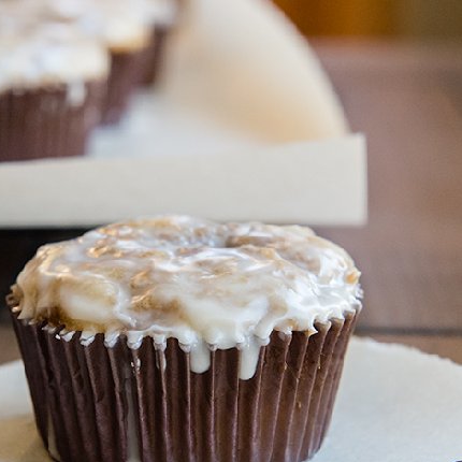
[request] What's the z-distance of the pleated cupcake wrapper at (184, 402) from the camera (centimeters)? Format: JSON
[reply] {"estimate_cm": 33.5}
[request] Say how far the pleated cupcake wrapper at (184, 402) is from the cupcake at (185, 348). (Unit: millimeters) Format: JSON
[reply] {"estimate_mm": 14}
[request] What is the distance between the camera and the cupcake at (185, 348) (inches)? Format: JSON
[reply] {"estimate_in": 12.8}
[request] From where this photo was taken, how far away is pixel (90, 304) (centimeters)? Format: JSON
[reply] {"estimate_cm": 33.2}
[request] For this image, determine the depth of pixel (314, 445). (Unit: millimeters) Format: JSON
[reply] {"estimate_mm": 350}
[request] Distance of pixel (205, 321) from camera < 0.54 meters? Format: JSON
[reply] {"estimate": true}
